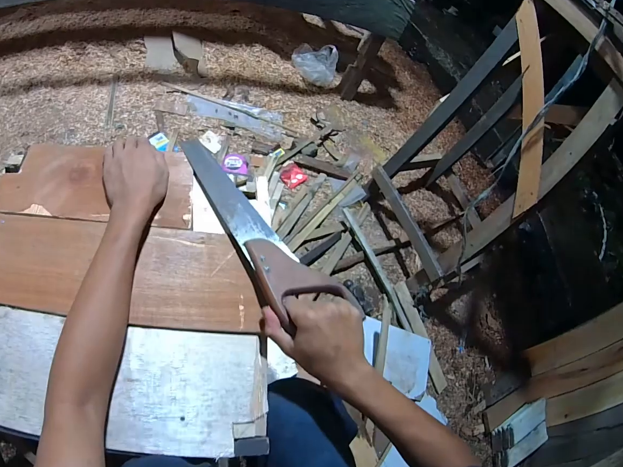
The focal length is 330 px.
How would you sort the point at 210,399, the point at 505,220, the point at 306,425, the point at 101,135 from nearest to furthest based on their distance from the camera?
the point at 210,399 → the point at 306,425 → the point at 505,220 → the point at 101,135

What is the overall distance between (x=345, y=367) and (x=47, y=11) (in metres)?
1.54

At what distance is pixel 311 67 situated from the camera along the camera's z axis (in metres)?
1.23

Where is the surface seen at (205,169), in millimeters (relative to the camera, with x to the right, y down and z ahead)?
(-148, -92, 449)

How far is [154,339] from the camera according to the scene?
323mm

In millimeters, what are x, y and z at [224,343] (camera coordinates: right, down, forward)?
(-94, 126, 352)

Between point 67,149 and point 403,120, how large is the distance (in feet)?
4.63

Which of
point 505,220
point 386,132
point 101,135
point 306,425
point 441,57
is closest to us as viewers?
point 306,425

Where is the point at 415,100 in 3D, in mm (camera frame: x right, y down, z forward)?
(600, -693, 1645)

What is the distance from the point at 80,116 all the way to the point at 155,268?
79.6 cm

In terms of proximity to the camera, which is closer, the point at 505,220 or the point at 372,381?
the point at 372,381

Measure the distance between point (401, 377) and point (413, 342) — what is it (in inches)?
4.15

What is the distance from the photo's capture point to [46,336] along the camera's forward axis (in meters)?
0.26

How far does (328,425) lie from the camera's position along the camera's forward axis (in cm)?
40.9

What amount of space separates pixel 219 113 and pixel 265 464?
1021 mm

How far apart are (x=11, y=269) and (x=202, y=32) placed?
1159mm

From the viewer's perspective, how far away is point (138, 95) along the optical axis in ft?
3.05

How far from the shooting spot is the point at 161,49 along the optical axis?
0.99m

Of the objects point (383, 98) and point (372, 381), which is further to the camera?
point (383, 98)

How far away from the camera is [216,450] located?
0.947 ft

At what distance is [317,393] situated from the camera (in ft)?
1.35

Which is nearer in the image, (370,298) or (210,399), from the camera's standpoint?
(210,399)

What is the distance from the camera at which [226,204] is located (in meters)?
0.43
